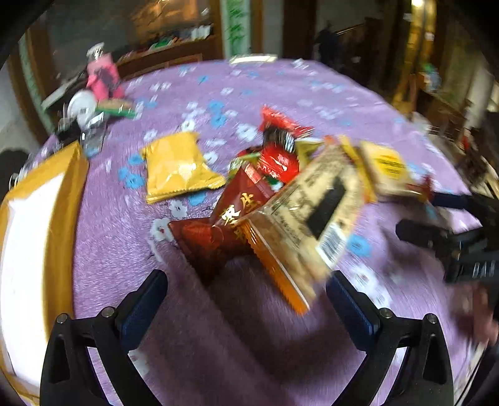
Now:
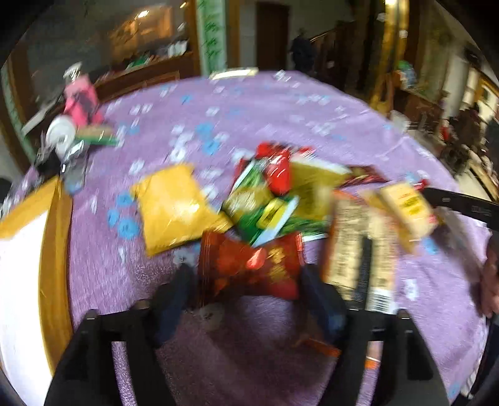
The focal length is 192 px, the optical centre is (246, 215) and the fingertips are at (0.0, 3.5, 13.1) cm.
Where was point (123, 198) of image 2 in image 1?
[133, 158]
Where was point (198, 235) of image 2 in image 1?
[194, 188]
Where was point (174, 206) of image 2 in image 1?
[176, 164]
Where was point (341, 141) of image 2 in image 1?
[346, 126]
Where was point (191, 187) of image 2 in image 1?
[193, 150]
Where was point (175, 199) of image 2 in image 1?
[178, 159]
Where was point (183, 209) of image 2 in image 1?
[182, 166]
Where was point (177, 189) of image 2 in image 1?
[180, 151]
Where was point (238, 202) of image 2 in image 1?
[234, 165]
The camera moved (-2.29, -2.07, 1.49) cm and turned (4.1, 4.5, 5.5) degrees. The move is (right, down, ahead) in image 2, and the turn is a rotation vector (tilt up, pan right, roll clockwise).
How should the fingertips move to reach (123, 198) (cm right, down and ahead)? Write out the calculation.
Match in image 1: (133, 158)
Lens distortion: too large to triangulate
Depth ≈ 15.7 cm
Right of the camera ≈ -11.9 cm
Down from the camera ≈ -1.6 cm
Offset = (right, down, depth) − fingertips = (-11.9, -1.6, 15.7) − (0.0, 3.5, 13.1) = (-11.9, -5.1, 2.6) cm
Between the fingers? no
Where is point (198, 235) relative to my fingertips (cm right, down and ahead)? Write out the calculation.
Match in image 1: (194, 188)
Lens distortion: small
Corrected for the turn = (194, 188) rotated by (-4.1, -4.5, -5.5) degrees = (176, 207)
Shift in y = 207 − 235 = -28 px
Pixels from centre = 207 − 215 = -8 px
Depth = (focal length × move down − pixels from centre × move ahead) / shift = (192 × (-2.07) − (-8) × 1.49) / (-28) = (-397.44 − (-11.92)) / (-28) = -385.52 / (-28) = 13.8 cm
Right of the camera ≈ -3.6 cm
Down from the camera ≈ 1.5 cm
Offset = (right, down, depth) − fingertips = (-3.6, 1.5, 13.8) − (0.0, 3.5, 13.1) = (-3.6, -2.0, 0.7) cm
Between the fingers? maybe
